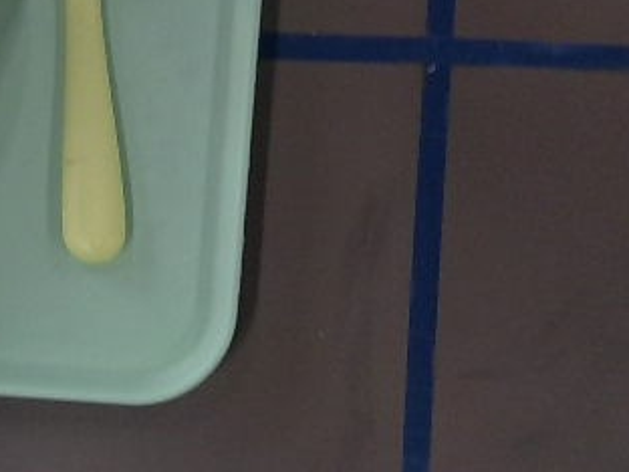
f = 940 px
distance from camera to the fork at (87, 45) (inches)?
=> 12.8 inches or so.
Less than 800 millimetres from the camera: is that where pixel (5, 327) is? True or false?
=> True.
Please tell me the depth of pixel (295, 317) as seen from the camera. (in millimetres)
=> Depth: 336 millimetres.
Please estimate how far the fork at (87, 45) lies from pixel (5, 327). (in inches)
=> It's about 4.1 inches.
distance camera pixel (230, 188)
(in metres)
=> Approximately 0.327 metres.
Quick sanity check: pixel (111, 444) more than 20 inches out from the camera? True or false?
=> False.
